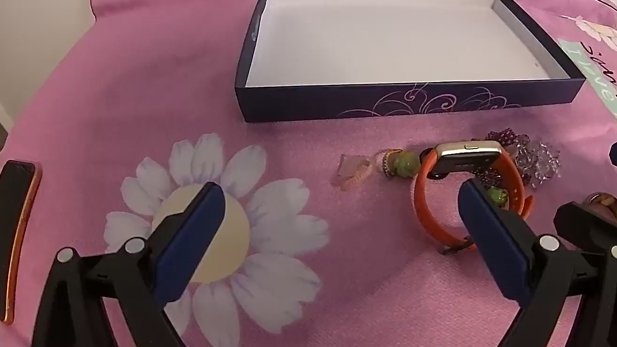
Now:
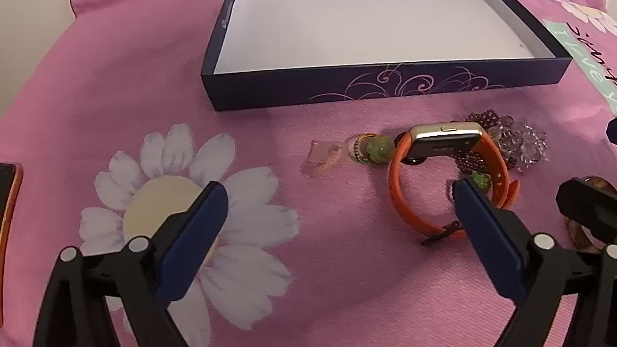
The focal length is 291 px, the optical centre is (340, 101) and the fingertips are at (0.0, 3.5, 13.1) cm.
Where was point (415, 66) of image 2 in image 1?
[440, 85]
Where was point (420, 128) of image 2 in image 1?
[445, 145]
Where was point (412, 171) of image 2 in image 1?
[435, 185]
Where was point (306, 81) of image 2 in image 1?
[336, 98]
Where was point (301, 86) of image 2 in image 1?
[331, 102]
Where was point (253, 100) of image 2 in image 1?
[284, 114]
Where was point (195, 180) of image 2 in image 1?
[226, 189]
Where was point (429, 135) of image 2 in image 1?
[453, 152]
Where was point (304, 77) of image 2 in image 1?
[334, 93]
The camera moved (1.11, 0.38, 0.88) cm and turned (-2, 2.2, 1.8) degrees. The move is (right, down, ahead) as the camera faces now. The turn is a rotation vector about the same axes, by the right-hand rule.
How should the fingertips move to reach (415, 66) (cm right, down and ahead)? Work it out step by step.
Match in image 1: (440, 85)
Lens distortion: too large to triangulate
Depth by eye ≈ 17.8 cm
Right of the camera = (x - centre x) × depth / focal length = (415 - 340) × 17.8 / 291 = 4.6 cm
Down from the camera = (y - centre y) × depth / focal length = (66 - 101) × 17.8 / 291 = -2.1 cm
Offset = (right, down, depth) - fingertips = (4.6, -2.1, 17.8) - (0.0, 3.5, 13.1) = (4.6, -5.6, 4.7) cm
Between the fingers? no
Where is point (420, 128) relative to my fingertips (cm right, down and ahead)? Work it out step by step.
Match in image 1: (445, 145)
Lens distortion: too large to triangulate
Depth by eye ≈ 14.7 cm
Right of the camera = (x - centre x) × depth / focal length = (420 - 340) × 14.7 / 291 = 4.0 cm
Down from the camera = (y - centre y) × depth / focal length = (128 - 101) × 14.7 / 291 = 1.4 cm
Offset = (right, down, depth) - fingertips = (4.0, 1.4, 14.7) - (0.0, 3.5, 13.1) = (4.0, -2.1, 1.6) cm
Between the fingers? no
